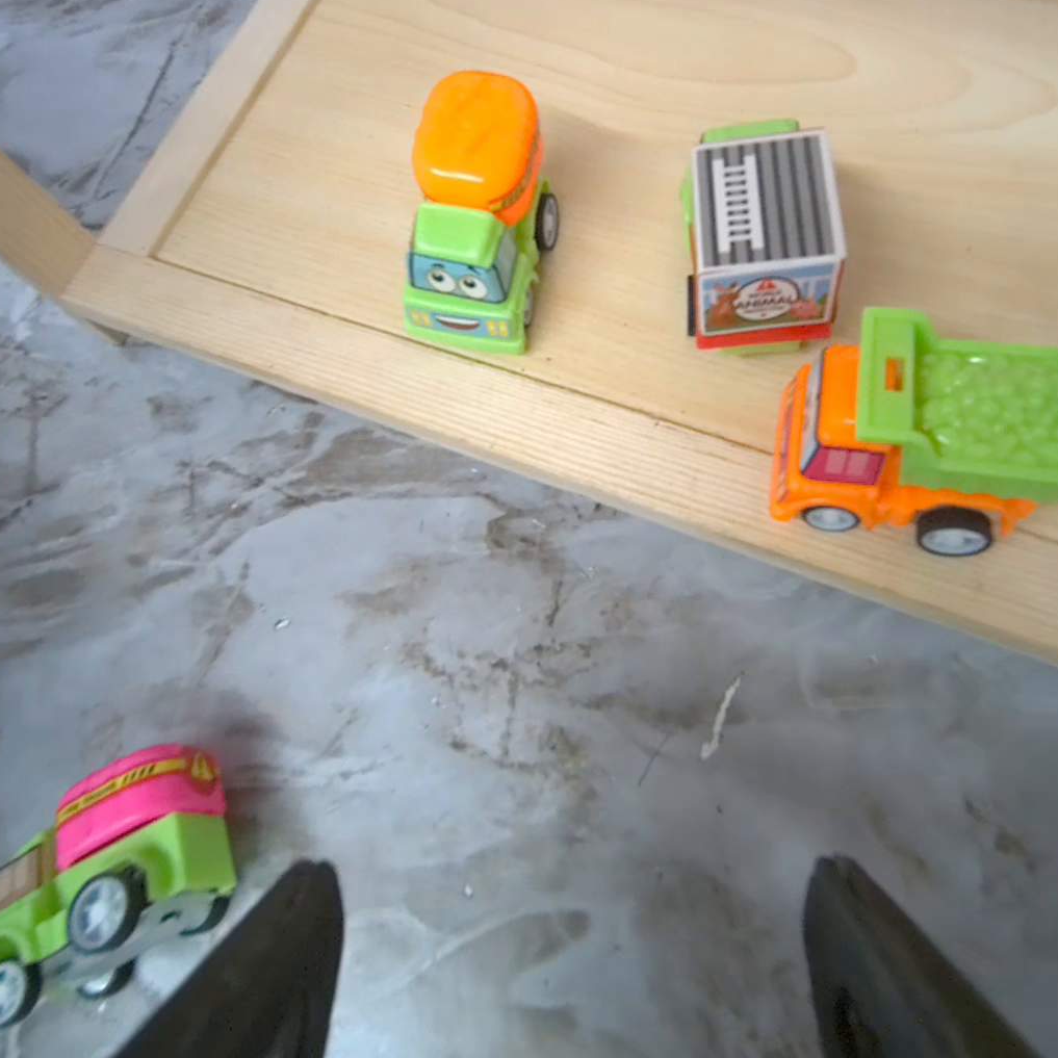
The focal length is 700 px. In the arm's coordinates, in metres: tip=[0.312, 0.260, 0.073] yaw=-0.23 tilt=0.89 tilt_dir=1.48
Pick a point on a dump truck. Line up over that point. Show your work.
Dump truck: at (934, 433)
Spot straight below the gripper: (625, 872)
Offset right in the picture ~ 0.060 m
Offset up in the picture ~ 0.065 m
Picture right, in the arm's axes = (cos(yaw), sin(yaw)) = (cos(-0.23), sin(-0.23)) = (0.974, -0.228)
Picture up, in the arm's axes = (-sin(yaw), cos(yaw)) = (0.228, 0.974)
Move = offset right * picture right + offset up * picture up = 0.060 * (0.974, -0.228) + 0.065 * (0.228, 0.974) = (0.073, 0.050) m
Goal = tip + move = (0.312, 0.260) + (0.073, 0.050) = (0.385, 0.310) m
Length of the move = sqrt(0.073**2 + 0.050**2) = 0.088 m
Lined up already (within 0.02 m)? 0.088 >= 0.02, so no
